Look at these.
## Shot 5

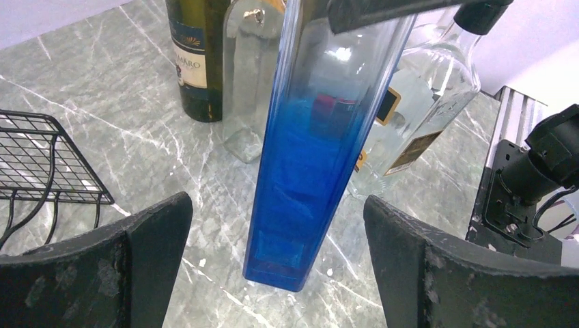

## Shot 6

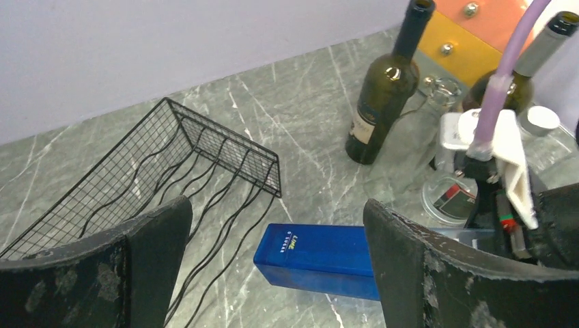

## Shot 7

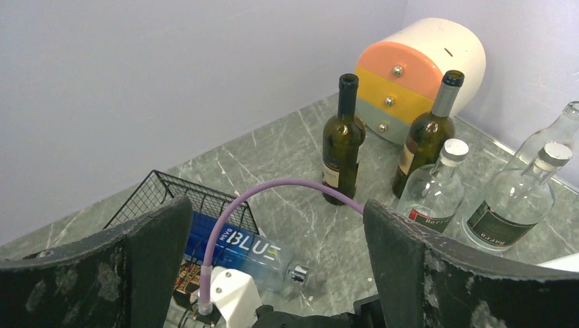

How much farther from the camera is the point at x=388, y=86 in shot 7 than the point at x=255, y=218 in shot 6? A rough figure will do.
135 millimetres

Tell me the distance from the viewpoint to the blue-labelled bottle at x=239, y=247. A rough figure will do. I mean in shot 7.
506 millimetres

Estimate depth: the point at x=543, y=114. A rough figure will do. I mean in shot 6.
322 millimetres

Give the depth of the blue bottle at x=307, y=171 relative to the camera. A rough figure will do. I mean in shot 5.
186 millimetres

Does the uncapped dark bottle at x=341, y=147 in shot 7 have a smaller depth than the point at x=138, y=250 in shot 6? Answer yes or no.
No

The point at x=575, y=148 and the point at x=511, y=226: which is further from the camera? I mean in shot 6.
The point at x=575, y=148

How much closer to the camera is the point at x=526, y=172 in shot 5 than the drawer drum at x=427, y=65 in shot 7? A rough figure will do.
136 millimetres

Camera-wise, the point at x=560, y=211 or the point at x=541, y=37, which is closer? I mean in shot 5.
The point at x=560, y=211

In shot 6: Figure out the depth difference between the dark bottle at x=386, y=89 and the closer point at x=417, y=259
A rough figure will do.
314 millimetres

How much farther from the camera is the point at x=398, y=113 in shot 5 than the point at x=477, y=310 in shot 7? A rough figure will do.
226 millimetres

